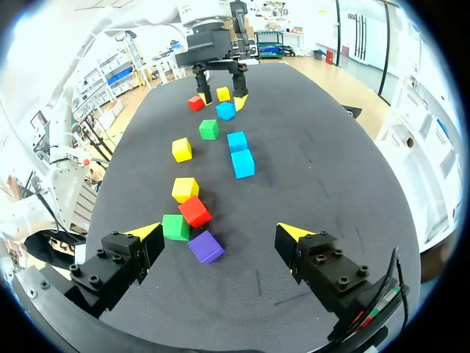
1. If the photo were rotated 90 degrees clockwise, which would be further right: the yellow cube seen at (181, 151) or the purple cube seen at (204, 245)?
the yellow cube
2. A rope from the camera is just long enough to reach the purple cube seen at (204, 245). Would it reach the yellow cube seen at (181, 151) too?
no
3. In a NumPy image array indexed as img[row, col] with row 0 at the top, is the row index of the yellow cube seen at (181, 151) smaller than that of the purple cube seen at (204, 245)?
yes
